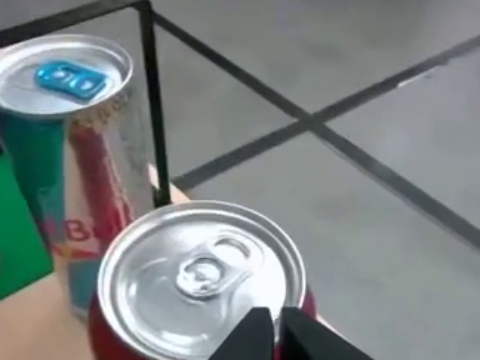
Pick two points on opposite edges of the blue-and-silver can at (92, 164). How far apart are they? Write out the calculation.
Real span ≈ 5.0 cm
Opposite edges: (22, 192), (144, 145)
Span in the image = √((144 − 22)² + (192 − 145)²) = 131 px
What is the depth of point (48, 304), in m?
0.262
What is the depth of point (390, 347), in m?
1.221
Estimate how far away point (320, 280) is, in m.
1.353
